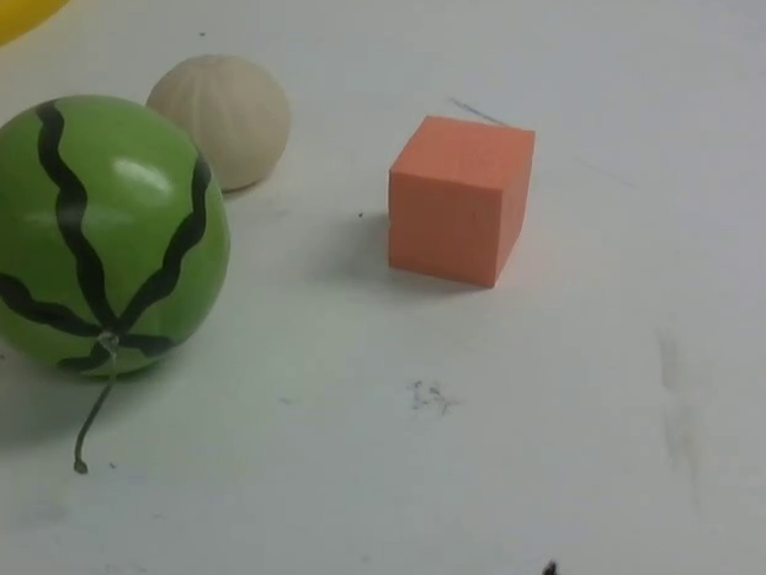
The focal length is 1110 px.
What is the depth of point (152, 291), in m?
0.281
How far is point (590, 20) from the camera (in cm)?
44.9
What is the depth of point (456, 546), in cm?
26.1
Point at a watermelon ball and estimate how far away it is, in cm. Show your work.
Pixel: (89, 230)
Endpoints: (17, 116), (166, 354)
Apparent span = √((166 − 17)² + (354 − 116)²) = 281 px
Real span ≈ 7.1 cm
Distance from the camera = focal length × real span ÷ apparent span = 1110 × 7.1 ÷ 281 = 28.0 cm
